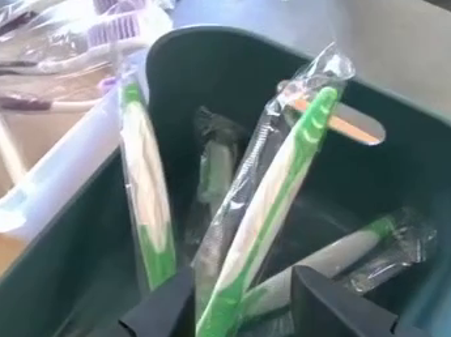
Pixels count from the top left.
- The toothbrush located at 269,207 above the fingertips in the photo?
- yes
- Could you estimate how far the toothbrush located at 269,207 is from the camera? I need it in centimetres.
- about 14.5 centimeters
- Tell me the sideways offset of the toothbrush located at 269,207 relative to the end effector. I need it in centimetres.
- 1.0 centimeters to the right
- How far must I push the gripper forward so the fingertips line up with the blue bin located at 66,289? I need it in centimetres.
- about 6.6 centimeters
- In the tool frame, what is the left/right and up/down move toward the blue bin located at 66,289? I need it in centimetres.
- 7.4 centimeters to the left / 4.4 centimeters down
